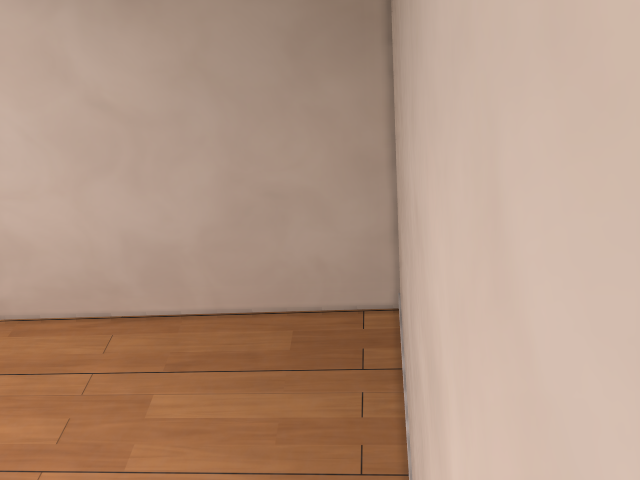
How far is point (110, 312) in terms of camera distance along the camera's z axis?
109.33 inches

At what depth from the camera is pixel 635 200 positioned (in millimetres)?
96

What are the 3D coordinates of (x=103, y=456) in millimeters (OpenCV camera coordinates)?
(-847, 847, 2131)

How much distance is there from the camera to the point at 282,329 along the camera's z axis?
2.585 metres

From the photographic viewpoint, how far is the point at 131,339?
2.643 metres

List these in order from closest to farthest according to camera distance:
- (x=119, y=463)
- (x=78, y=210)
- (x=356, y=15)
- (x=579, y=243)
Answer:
(x=579, y=243) → (x=356, y=15) → (x=119, y=463) → (x=78, y=210)

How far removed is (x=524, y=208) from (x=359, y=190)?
2076mm

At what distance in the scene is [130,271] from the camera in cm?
259.9

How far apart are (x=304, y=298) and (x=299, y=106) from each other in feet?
3.190

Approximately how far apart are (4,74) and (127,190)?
0.615 metres

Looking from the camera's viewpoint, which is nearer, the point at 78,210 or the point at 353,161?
the point at 353,161

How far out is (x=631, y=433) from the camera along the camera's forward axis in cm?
10.1

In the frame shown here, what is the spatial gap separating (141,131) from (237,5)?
0.640 meters

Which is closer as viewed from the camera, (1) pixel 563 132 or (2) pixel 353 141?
(1) pixel 563 132

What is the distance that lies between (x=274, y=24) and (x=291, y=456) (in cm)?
156.1

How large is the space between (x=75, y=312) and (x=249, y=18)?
1781mm

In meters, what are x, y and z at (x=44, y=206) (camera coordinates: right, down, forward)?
(-1.217, -0.148, 2.407)

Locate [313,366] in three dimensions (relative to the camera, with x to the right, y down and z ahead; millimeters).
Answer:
(-28, 553, 2381)

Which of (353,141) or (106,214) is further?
(106,214)

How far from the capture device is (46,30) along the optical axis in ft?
6.367

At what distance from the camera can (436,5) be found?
0.407m

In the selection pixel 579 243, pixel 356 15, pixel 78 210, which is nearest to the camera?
pixel 579 243

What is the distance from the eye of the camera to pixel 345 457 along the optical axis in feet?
6.606
